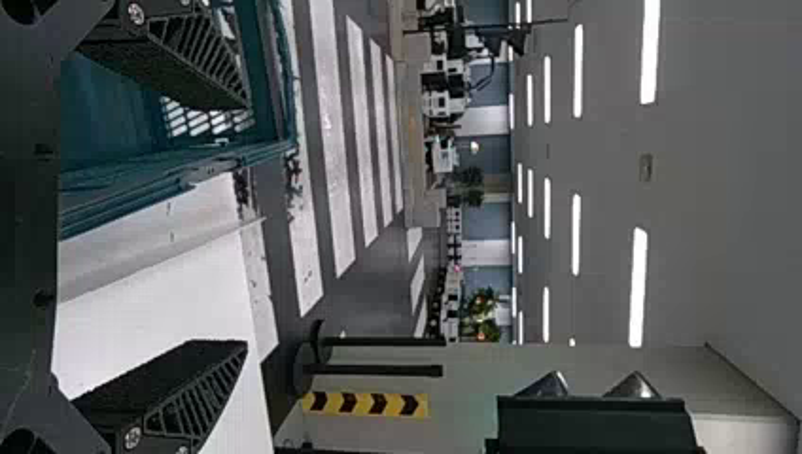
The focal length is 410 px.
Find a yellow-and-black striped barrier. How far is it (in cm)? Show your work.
Location: (341, 403)
Endpoints: (303, 403), (428, 406)
Span in pixels = √((428 - 303)² + (406 - 403)²) = 125 px
Physical span ≈ 77.1 cm
Distance from the camera = focal length · physical span / span in pixels = 410 · 77.1 / 125 = 252.9 cm
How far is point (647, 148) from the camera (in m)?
3.68
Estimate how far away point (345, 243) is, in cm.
353.7
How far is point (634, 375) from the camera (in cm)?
180.2
